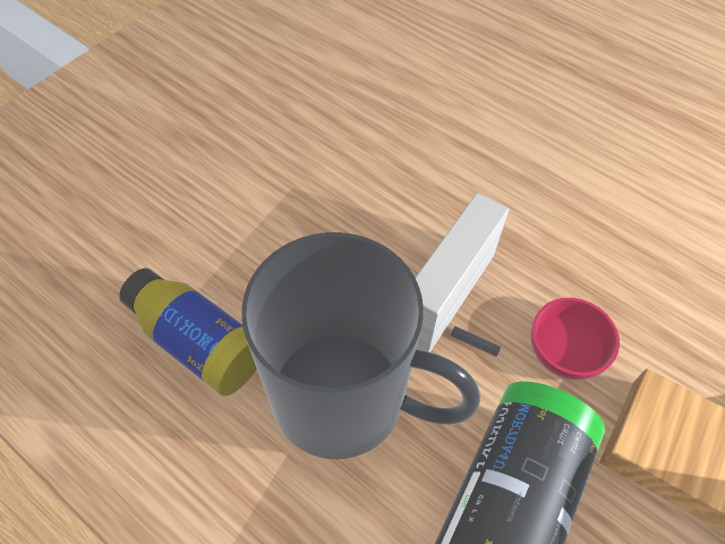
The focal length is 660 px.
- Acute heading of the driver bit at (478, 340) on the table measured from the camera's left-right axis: 27°
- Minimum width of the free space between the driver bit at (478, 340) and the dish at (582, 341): 2.1 cm
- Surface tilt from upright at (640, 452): 90°
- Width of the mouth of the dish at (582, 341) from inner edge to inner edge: 5.4 cm
